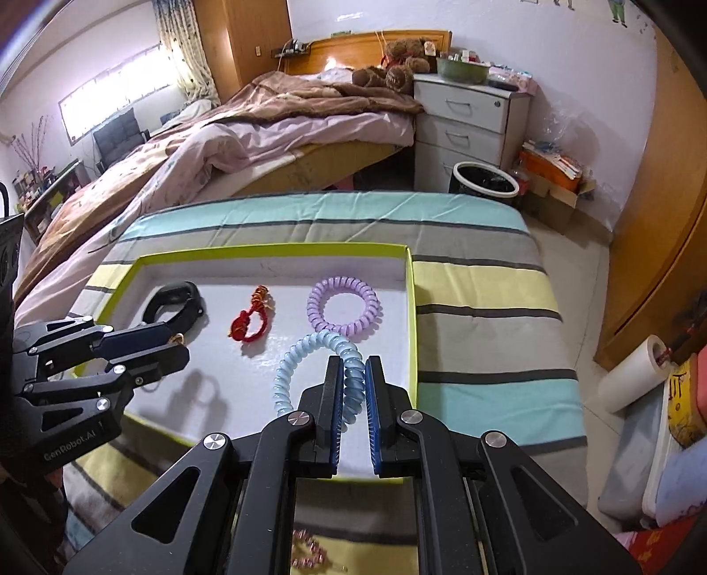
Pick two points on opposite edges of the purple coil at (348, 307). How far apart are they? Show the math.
Physical span ≈ 5.2 cm
Opposite edges: (307, 300), (378, 312)
Span in the image = √((378 − 307)² + (312 − 300)²) = 72 px
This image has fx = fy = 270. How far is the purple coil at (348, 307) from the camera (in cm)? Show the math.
Depth = focal length × physical span ÷ span in the image = 270 × 5.2 ÷ 72 = 19.5 cm
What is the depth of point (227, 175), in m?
0.66
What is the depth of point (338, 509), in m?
0.11
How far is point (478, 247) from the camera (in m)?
0.23
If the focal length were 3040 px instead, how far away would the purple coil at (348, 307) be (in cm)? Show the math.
Depth = focal length × physical span ÷ span in the image = 3040 × 5.2 ÷ 72 = 219.6 cm
